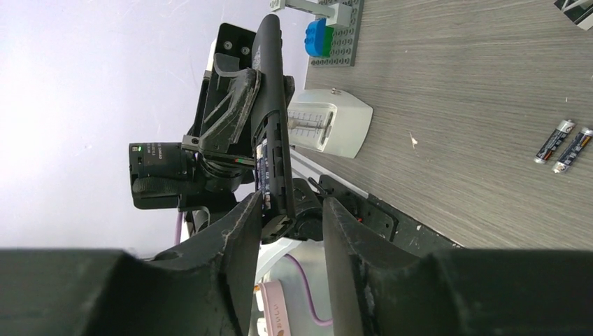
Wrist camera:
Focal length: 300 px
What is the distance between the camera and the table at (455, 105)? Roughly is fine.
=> approximately 14 inches
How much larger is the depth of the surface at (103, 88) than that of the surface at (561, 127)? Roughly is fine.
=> approximately 12 inches
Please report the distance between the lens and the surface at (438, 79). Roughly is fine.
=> approximately 15 inches
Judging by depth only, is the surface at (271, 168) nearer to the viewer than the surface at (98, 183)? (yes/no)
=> yes
